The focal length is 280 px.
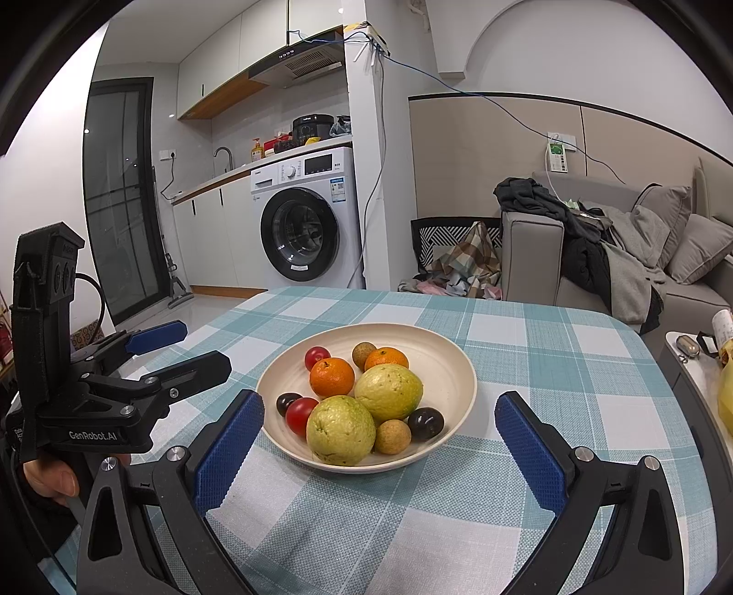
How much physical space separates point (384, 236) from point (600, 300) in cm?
88.6

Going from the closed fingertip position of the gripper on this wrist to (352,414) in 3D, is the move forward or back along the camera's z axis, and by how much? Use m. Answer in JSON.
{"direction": "forward", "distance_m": 0.039}

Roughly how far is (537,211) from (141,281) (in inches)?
97.86

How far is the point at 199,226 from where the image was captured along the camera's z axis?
5.143 ft

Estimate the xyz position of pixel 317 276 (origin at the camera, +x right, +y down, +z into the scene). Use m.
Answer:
(-0.283, -0.183, 1.261)

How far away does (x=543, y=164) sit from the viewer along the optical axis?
111.8cm

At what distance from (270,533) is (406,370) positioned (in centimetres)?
15.4

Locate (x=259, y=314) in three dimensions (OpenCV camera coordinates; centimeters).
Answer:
(-20.6, -0.4, 45.2)

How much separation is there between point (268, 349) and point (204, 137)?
7.930 feet

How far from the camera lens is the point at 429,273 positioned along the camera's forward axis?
1.58m

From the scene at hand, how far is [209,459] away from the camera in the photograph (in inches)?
2.34

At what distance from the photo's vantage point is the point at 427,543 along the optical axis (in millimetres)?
123

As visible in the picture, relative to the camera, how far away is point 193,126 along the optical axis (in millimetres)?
1517

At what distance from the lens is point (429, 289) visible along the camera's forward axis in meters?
1.31

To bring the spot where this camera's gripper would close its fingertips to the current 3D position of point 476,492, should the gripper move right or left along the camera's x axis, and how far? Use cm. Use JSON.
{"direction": "right", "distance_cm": 6.3}

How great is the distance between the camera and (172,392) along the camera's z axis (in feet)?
0.34

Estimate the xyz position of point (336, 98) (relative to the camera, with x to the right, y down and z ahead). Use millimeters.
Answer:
(-262, -1345, 1330)

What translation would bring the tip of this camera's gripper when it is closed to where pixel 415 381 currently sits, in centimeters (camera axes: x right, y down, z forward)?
(2.6, 1.2, 7.4)

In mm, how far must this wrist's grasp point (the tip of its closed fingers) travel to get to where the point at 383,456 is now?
83

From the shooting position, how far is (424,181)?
1424 mm

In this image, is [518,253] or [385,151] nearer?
[518,253]

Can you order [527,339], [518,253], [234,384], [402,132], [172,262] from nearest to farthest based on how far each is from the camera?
1. [234,384]
2. [527,339]
3. [518,253]
4. [402,132]
5. [172,262]

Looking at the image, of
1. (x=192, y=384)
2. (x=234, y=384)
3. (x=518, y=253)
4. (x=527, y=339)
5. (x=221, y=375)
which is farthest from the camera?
(x=518, y=253)

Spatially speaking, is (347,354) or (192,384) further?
(347,354)

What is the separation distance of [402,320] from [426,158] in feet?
4.36

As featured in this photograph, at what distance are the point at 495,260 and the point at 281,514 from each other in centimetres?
147.8

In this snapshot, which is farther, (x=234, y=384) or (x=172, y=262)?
(x=172, y=262)
